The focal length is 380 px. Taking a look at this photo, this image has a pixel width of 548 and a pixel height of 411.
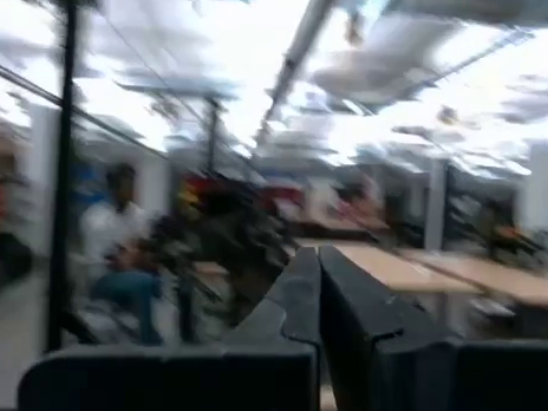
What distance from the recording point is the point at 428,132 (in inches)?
186.79

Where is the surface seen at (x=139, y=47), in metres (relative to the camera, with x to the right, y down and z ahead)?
(-1.430, -1.682, 4.047)

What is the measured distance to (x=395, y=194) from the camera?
15.241 ft

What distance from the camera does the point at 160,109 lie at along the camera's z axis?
4.691 m

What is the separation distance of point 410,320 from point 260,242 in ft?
1.566

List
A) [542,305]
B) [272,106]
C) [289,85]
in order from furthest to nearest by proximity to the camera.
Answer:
[272,106] → [289,85] → [542,305]

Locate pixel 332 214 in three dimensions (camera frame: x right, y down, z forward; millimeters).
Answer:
(693, 104, 4535)

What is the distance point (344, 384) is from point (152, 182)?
188.21 inches

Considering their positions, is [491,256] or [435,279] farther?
[491,256]

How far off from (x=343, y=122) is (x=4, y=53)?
3.690m

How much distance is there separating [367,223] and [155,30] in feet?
10.192

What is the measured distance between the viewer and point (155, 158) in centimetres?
467.8

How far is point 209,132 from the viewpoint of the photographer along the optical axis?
4.807 metres

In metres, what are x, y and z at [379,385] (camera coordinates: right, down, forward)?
(0.015, 0.026, 0.055)

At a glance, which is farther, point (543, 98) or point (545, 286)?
point (543, 98)

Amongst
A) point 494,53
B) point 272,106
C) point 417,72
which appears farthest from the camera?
point 272,106

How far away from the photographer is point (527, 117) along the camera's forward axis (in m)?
4.411

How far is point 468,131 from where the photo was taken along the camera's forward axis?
469.5 centimetres

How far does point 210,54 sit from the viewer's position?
4089mm

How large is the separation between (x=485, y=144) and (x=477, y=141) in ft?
0.353

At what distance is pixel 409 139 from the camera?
4.818 meters

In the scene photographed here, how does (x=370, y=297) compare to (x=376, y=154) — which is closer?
(x=370, y=297)

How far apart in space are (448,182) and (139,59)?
3.787m
